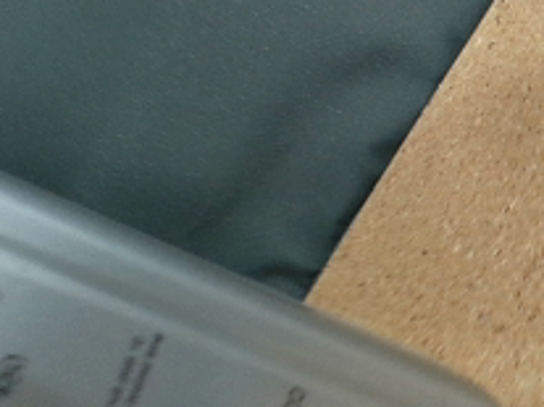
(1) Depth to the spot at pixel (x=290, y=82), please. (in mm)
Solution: 384 mm or so.
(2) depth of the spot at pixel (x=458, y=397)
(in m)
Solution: Depth: 0.132 m.
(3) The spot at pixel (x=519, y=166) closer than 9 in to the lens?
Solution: no
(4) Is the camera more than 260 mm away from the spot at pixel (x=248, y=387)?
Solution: no
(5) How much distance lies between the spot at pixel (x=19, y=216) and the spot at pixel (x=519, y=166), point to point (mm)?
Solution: It comes to 219 mm.
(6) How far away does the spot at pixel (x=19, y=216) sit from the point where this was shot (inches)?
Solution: The depth is 4.4 in.
